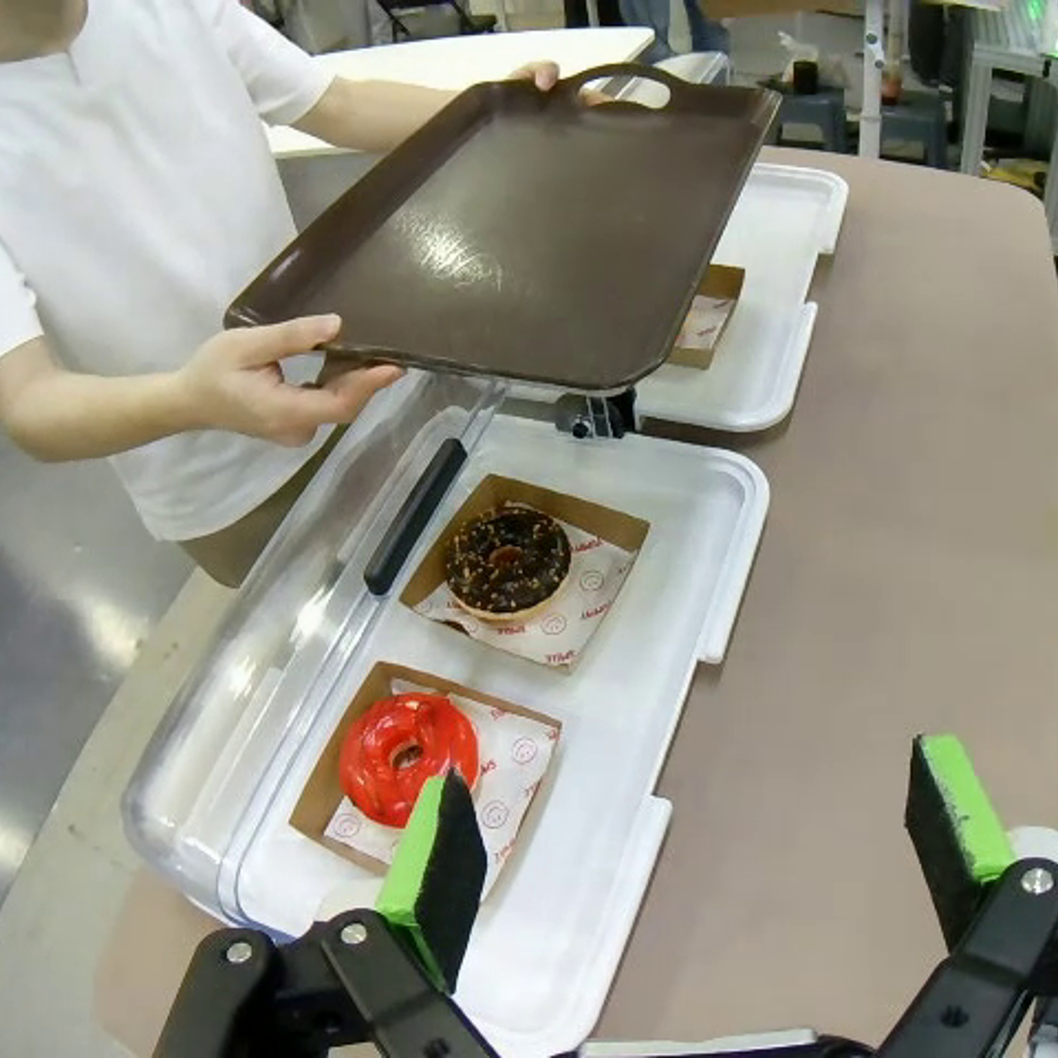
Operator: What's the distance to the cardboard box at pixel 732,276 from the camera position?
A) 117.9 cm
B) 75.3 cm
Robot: B
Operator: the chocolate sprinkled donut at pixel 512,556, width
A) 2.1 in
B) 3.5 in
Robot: B
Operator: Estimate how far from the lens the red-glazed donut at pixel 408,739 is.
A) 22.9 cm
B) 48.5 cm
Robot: B
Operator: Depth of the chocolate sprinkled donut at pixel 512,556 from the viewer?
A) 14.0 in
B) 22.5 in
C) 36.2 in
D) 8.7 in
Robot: B
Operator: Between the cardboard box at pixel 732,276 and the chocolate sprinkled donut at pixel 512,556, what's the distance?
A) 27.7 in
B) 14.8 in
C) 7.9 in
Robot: B
